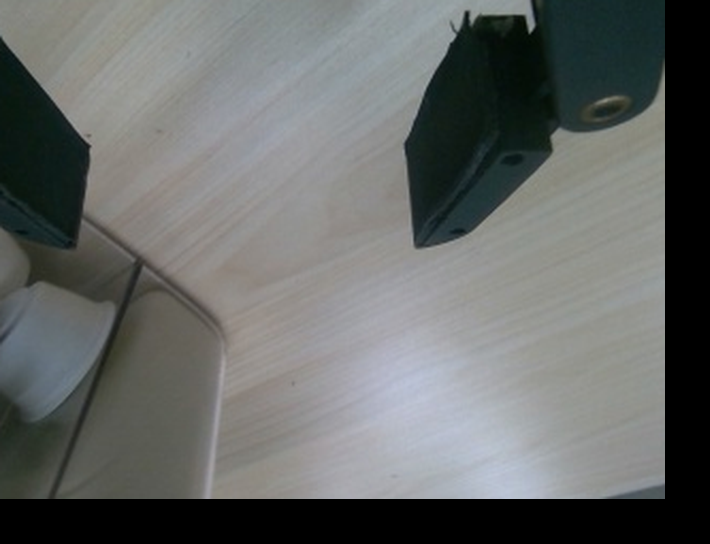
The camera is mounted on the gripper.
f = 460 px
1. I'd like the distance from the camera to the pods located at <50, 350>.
15.1 centimetres
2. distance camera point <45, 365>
15.0 centimetres
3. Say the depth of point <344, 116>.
17.3 centimetres
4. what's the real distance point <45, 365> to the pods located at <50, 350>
0.5 centimetres
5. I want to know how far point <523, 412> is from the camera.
30.5 centimetres
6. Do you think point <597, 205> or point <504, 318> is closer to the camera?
Point <597, 205>
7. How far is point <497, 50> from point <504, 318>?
20.0 centimetres
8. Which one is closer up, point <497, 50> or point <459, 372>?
Point <497, 50>
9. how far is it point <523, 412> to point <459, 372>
6.6 centimetres
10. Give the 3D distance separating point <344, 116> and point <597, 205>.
11.6 centimetres
